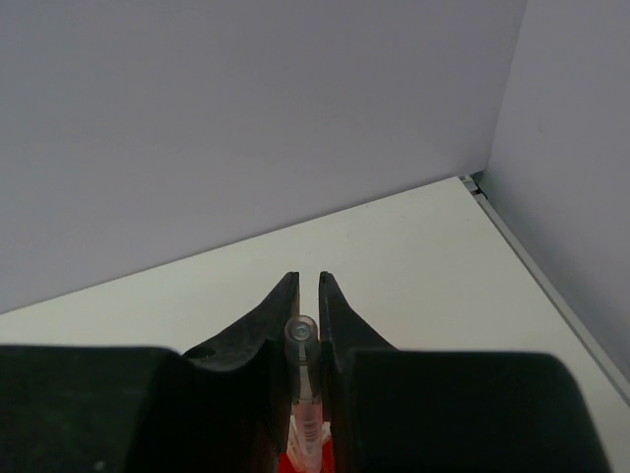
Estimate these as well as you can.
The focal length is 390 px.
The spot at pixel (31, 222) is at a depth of 14.6 in.
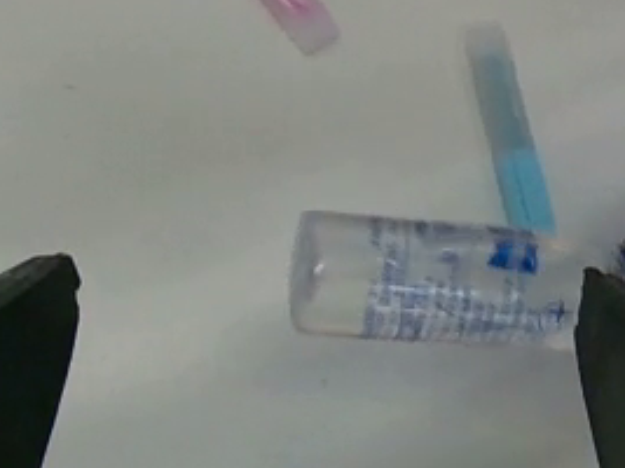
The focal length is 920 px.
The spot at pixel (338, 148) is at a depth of 18.0 in.
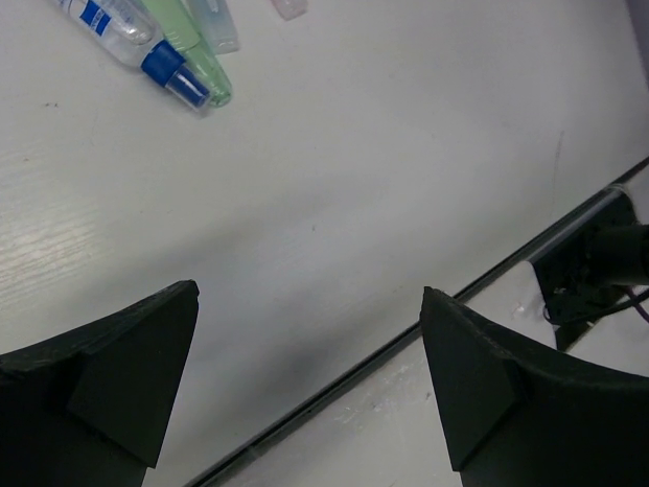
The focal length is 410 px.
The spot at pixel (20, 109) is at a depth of 8.6 in.
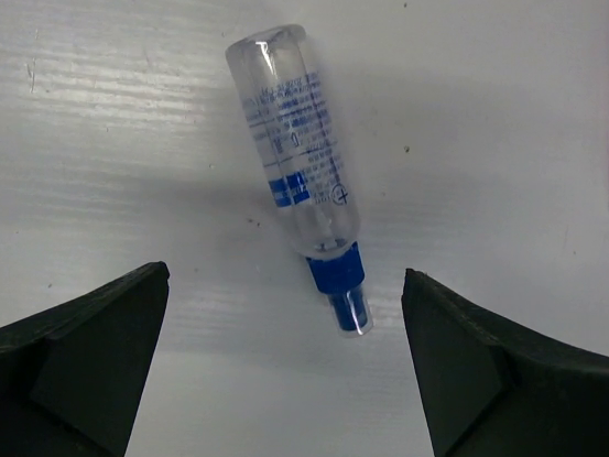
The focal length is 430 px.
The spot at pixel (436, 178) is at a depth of 7.9 in.
